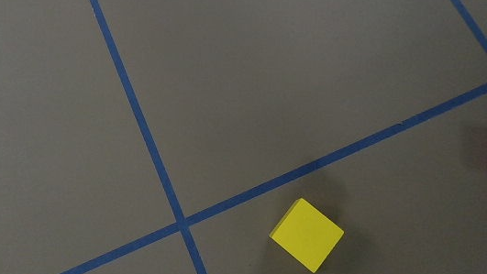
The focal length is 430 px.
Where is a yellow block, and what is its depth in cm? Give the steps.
Location: (304, 232)
Endpoints: (284, 216), (329, 252)
Span in pixels = √((329 − 284)² + (252 − 216)²) = 58 px
Physical span ≈ 5.3 cm
Depth = focal length × physical span ÷ span in pixels = 430 × 5.3 ÷ 58 = 39.3 cm
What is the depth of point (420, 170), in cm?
46.2
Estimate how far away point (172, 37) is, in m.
0.536
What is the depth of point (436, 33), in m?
0.500
